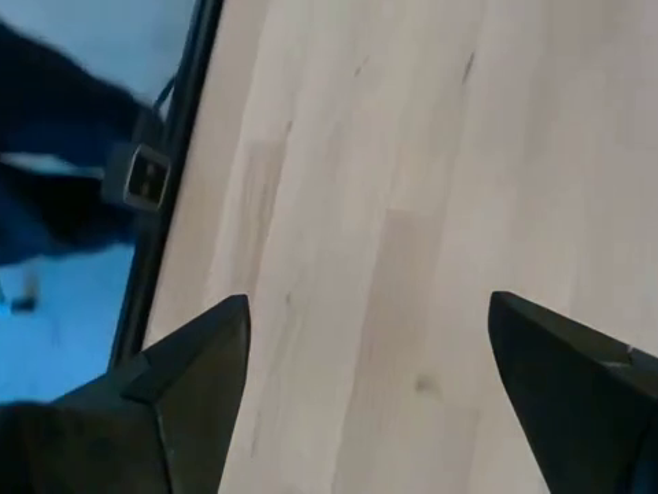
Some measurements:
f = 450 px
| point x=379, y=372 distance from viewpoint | 0.339 meters |
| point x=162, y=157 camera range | 0.378 meters |
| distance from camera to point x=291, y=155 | 0.381 meters |
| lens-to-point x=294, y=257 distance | 0.367 meters |
